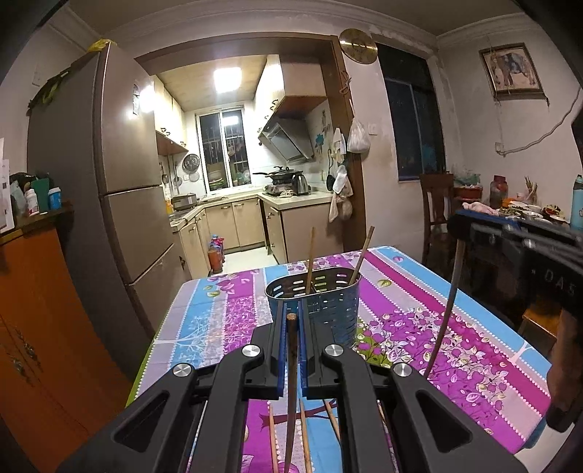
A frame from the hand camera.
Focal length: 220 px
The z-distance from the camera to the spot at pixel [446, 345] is 31 centimeters.
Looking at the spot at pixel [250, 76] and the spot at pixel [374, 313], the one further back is the spot at pixel [250, 76].
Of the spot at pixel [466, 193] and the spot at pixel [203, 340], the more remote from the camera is the spot at pixel [466, 193].
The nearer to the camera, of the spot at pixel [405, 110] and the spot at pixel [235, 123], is the spot at pixel [405, 110].
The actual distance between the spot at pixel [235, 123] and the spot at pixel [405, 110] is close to 262 centimeters.
